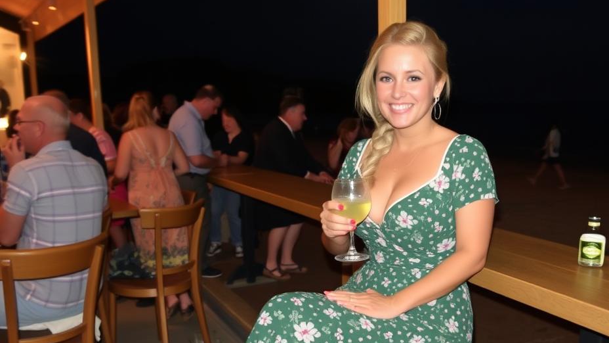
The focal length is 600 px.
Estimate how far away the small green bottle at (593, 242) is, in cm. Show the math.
Edges: (594, 216), (590, 267)
True size ~ 15.6 cm
Apparent size = sqrt((594 - 590)**2 + (267 - 216)**2) = 51 px
Depth = focal length * true size / apparent size = 600 * 15.6 / 51 = 183.5 cm
